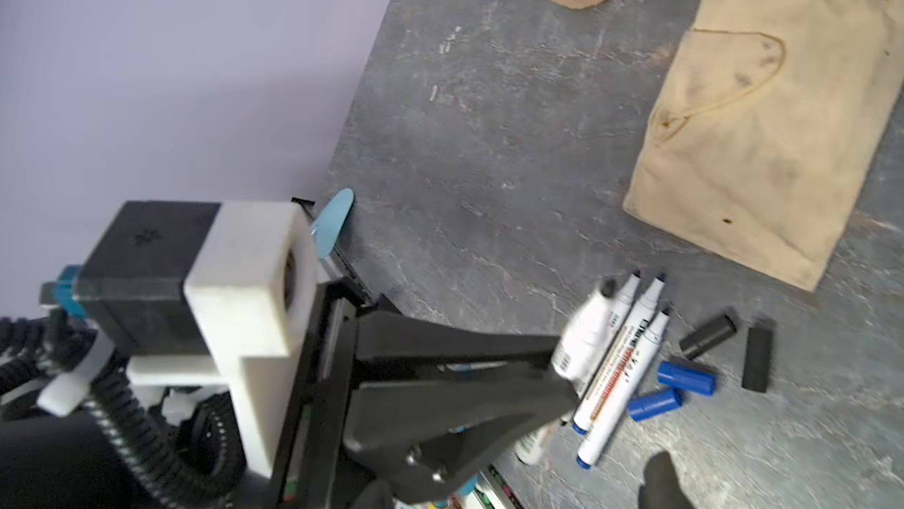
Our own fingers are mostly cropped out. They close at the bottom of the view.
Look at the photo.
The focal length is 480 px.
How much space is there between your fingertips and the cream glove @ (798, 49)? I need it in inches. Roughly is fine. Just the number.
12
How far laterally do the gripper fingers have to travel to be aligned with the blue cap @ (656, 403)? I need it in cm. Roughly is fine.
9 right
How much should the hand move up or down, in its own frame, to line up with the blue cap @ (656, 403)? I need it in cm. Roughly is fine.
14 down
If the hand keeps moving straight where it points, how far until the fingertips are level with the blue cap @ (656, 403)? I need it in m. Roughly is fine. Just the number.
0.17
